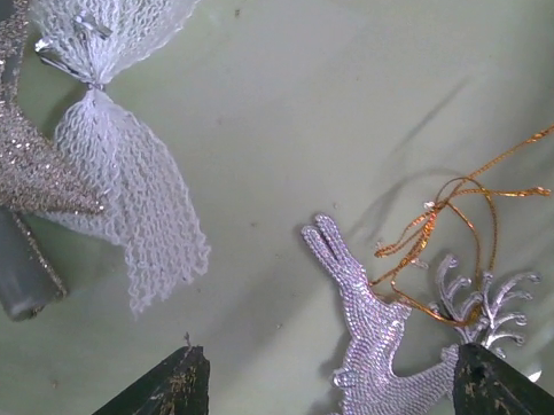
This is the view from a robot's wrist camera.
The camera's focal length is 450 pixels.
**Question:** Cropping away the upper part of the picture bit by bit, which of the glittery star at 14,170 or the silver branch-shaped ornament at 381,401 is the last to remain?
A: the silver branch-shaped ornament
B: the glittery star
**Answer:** A

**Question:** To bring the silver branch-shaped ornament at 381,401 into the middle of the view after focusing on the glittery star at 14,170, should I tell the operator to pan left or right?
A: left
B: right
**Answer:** B

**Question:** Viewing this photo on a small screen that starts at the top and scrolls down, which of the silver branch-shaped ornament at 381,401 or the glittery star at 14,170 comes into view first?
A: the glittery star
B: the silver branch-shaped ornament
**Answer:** A

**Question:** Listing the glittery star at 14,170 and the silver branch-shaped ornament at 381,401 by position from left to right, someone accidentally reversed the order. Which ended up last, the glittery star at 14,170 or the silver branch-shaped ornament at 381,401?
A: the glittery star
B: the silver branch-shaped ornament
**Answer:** A

